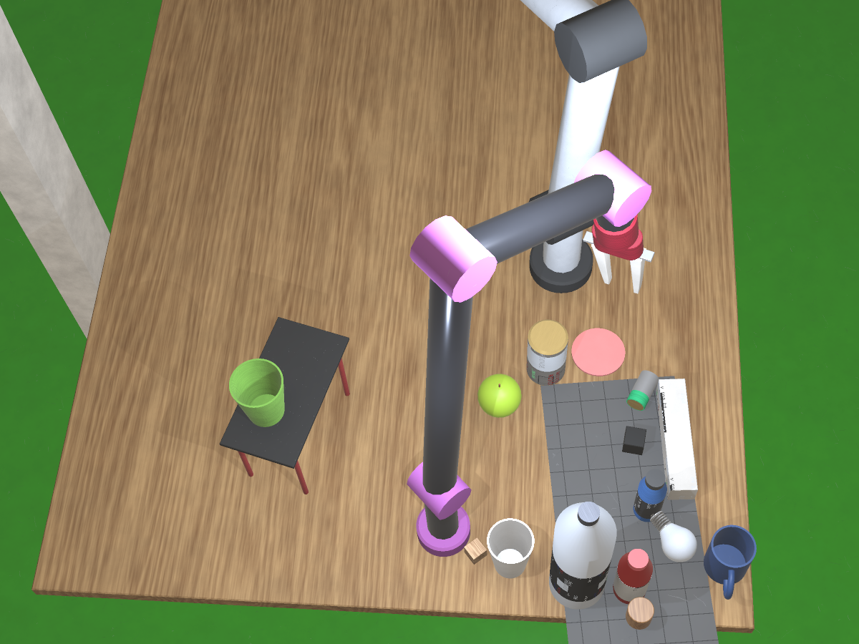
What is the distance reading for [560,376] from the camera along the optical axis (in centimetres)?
219.4

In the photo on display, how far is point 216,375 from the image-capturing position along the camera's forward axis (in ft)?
7.378

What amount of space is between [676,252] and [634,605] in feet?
2.194

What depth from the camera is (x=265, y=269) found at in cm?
234.9

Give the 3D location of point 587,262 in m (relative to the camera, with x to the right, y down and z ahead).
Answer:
(0.278, -0.104, 2.284)

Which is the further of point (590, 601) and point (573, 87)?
point (590, 601)

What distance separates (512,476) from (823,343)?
1335 millimetres

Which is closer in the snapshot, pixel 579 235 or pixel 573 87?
pixel 573 87

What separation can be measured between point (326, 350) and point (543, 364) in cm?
36.1

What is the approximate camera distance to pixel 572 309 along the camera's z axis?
2280mm

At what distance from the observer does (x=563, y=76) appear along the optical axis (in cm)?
253.3

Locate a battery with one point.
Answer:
(642, 390)

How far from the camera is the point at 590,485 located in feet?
6.948

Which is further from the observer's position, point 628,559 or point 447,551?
point 447,551

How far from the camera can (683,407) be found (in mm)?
2131

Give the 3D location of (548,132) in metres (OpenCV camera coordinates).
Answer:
(0.227, -0.362, 2.469)

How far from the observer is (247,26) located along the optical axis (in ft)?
8.638

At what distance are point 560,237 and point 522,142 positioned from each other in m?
0.384

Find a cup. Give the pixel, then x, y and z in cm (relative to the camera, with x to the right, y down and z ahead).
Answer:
[259, 390], at (-26.5, 10.7, 202.0)
